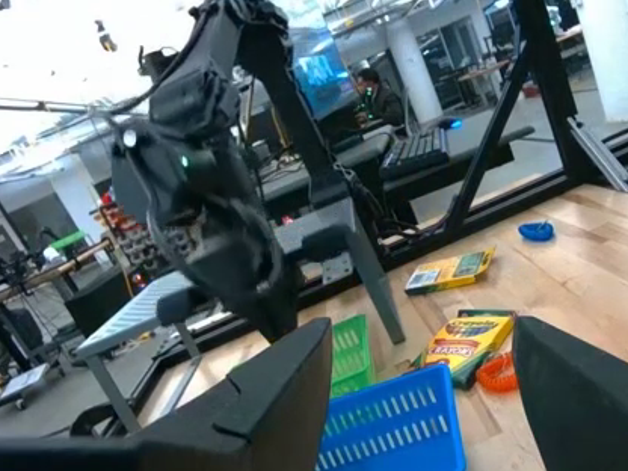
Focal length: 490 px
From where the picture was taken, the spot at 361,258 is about 0.50 metres away.
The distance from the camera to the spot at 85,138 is 4.54 metres.
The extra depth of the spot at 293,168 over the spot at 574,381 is 1.28 metres.
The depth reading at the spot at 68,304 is 3.94 metres.
